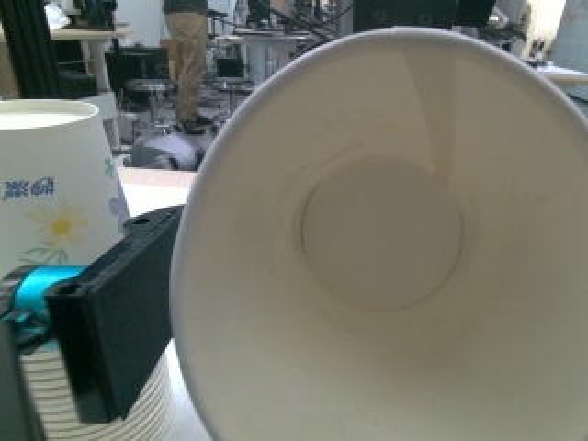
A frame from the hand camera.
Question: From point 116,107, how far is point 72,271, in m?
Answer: 3.142 m

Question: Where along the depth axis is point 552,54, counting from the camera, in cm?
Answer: 444.6 cm

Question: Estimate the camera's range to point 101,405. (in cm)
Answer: 6.3 cm

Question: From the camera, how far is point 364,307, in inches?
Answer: 3.6 in

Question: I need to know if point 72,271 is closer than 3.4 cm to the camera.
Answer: no

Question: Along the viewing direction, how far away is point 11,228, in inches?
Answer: 6.1 in

